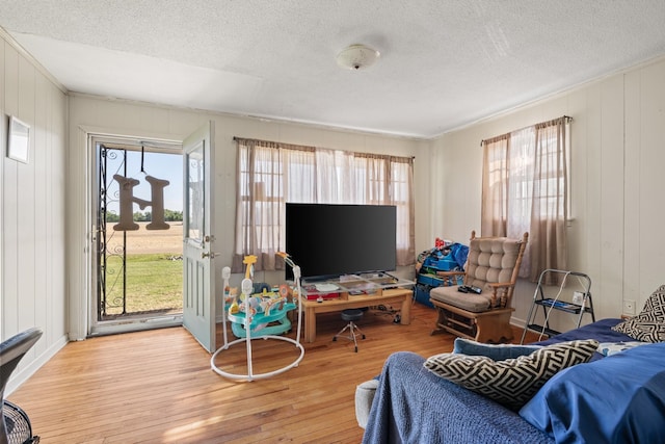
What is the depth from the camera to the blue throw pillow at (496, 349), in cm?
110.2
